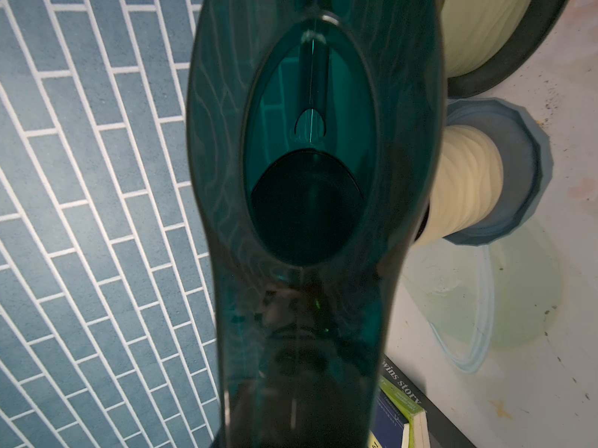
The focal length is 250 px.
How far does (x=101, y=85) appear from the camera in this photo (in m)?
0.333

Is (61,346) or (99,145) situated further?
(61,346)

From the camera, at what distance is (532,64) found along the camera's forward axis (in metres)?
0.222

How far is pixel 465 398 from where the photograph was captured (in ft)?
1.135

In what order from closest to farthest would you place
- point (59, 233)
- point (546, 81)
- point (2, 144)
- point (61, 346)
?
point (546, 81) < point (2, 144) < point (59, 233) < point (61, 346)

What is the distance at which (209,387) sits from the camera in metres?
0.551

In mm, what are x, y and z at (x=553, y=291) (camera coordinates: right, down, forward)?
(232, 58, 238)

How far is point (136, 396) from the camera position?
0.479 metres

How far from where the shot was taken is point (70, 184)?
0.348 metres

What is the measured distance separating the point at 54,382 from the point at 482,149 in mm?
702

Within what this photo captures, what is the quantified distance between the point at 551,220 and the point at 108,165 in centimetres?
52.1

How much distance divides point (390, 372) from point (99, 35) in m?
0.654

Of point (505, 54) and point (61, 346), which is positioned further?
point (61, 346)

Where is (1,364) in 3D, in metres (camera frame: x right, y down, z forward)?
(-0.483, 0.212, 0.368)

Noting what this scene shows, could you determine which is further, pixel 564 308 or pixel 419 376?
pixel 419 376

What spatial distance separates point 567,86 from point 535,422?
31.0 centimetres

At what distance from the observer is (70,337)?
1.316 feet

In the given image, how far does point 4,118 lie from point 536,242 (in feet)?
1.984

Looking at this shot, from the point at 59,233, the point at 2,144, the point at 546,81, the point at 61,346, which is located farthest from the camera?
the point at 61,346

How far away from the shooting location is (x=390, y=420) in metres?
0.388

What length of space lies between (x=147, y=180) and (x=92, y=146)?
7.7cm

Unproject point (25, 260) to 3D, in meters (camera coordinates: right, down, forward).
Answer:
(-0.407, 0.051, 0.350)

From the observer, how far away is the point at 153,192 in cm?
39.4
